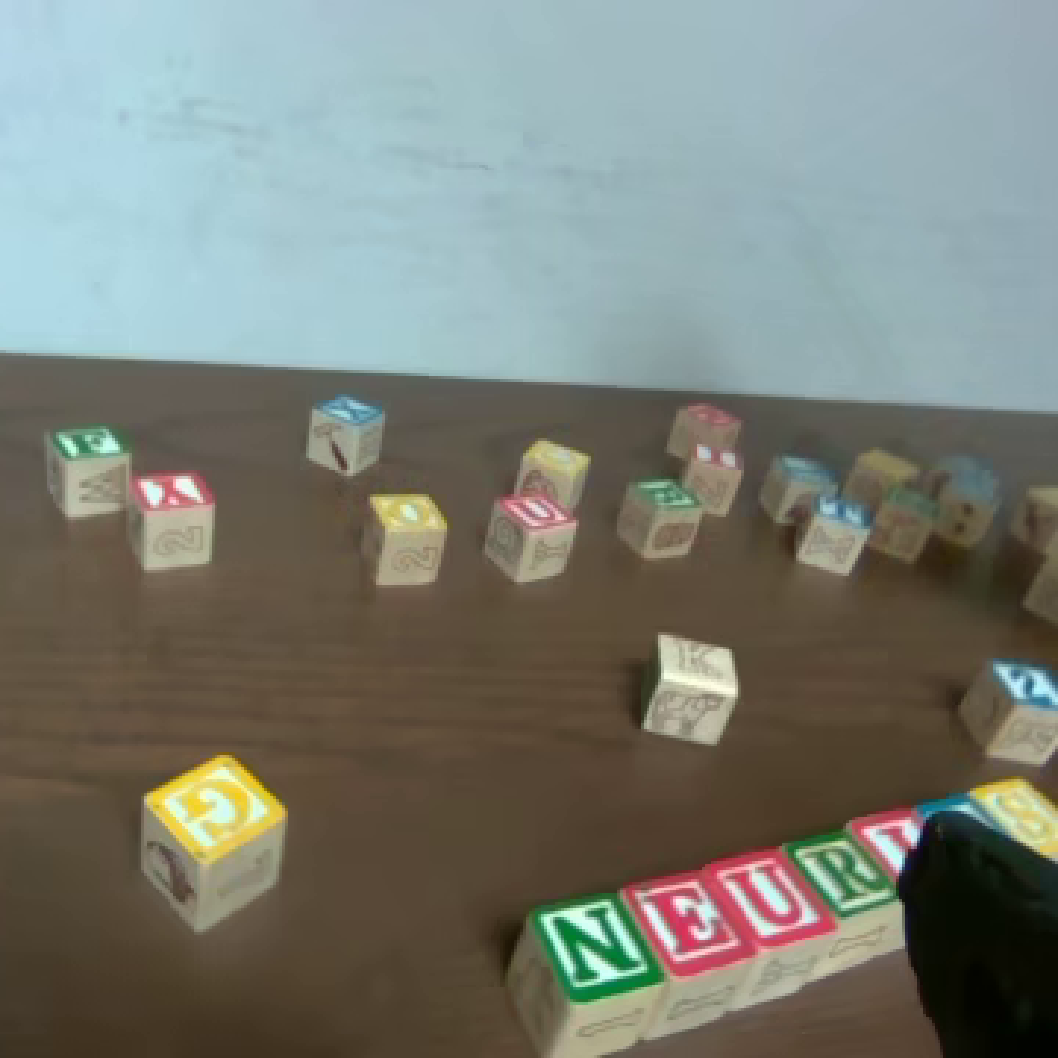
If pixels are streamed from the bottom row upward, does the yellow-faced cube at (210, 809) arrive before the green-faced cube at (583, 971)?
no
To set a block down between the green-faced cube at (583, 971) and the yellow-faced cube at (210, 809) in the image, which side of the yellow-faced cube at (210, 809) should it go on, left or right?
right
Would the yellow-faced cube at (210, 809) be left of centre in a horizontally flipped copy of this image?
no
